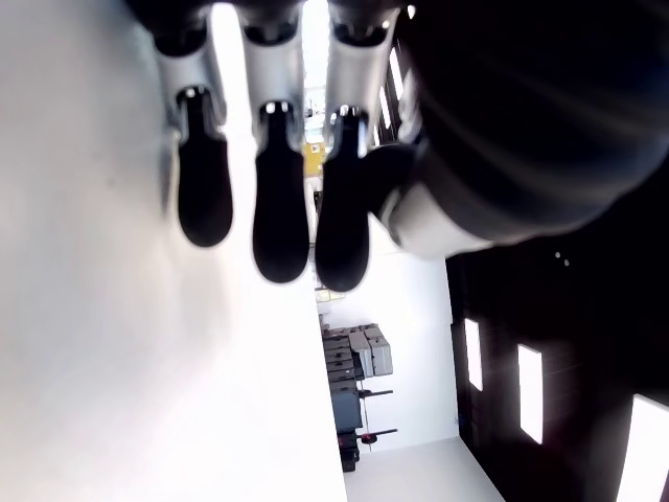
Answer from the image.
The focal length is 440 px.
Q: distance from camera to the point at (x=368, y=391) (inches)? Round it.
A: 107 inches.
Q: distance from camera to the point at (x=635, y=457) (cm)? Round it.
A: 104 centimeters.
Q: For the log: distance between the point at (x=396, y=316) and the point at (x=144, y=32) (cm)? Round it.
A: 266 centimeters.
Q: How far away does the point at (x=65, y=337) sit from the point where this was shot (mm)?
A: 43 millimeters.
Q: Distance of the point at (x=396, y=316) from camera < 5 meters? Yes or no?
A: Yes.
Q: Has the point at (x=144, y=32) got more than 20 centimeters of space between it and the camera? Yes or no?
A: No.
